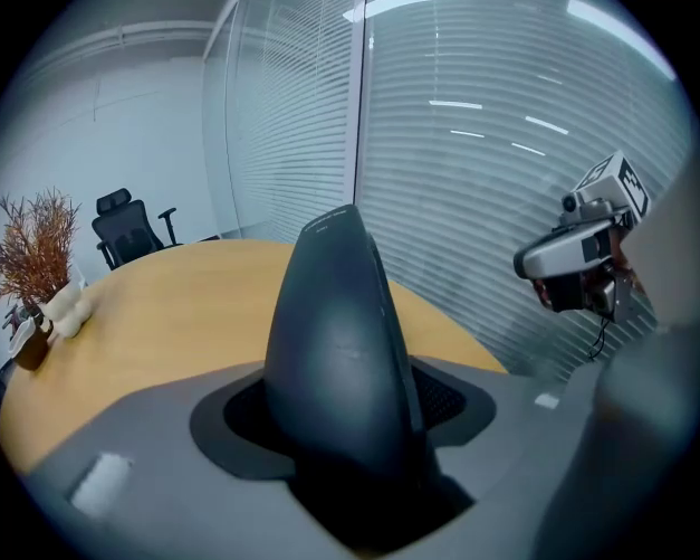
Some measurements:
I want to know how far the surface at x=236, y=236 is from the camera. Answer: 144.0 cm.
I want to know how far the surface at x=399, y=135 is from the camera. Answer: 27.7 cm.
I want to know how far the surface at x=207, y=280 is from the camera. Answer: 26.0 cm.
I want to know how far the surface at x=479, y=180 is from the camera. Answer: 22.8 cm.
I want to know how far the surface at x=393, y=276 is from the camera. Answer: 45.0 cm.
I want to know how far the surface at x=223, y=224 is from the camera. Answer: 169.8 cm.
